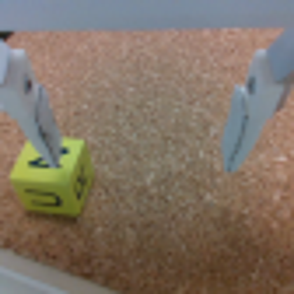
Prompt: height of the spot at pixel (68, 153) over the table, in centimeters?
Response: 3.4 centimeters

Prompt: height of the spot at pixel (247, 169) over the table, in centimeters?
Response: 0.0 centimeters

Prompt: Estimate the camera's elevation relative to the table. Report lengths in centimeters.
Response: 19.9 centimeters

